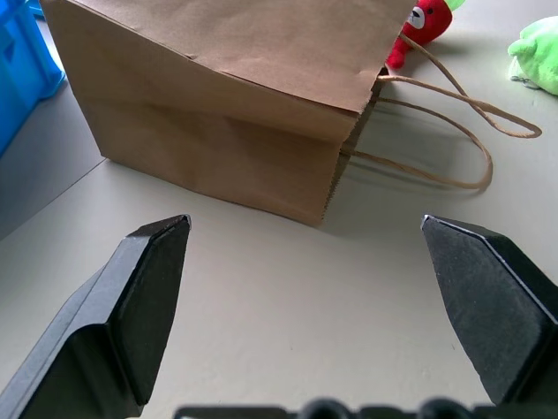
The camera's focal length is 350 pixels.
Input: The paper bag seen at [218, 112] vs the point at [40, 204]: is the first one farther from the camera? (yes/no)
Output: no
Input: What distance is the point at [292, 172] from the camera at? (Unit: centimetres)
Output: About 19.0 cm from the camera.
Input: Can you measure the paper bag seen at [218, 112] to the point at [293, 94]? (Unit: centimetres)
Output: It comes to 4.2 cm.
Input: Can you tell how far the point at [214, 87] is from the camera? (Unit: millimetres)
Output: About 168 mm from the camera.
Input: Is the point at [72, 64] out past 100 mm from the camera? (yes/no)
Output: yes
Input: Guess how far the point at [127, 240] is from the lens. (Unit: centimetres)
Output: About 7.8 cm from the camera.
